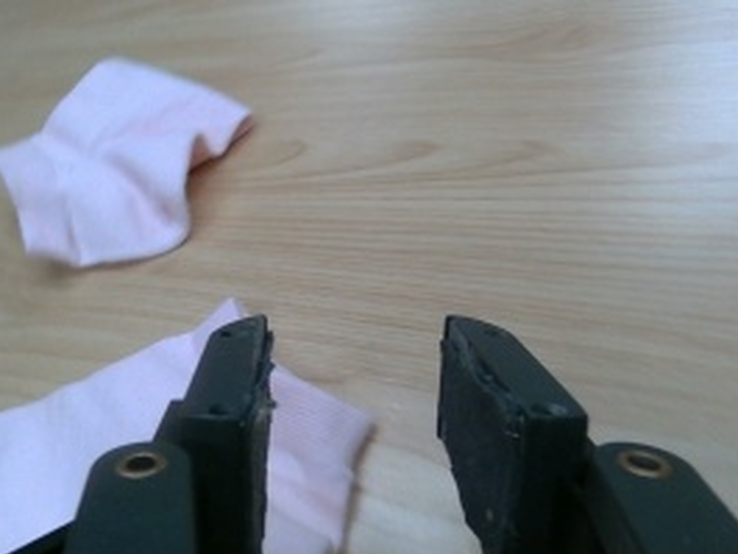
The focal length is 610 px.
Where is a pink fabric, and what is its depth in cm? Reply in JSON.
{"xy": [93, 173], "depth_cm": 23.0}
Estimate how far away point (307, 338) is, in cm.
17.9
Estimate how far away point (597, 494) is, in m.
0.068
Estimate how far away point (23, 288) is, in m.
0.234
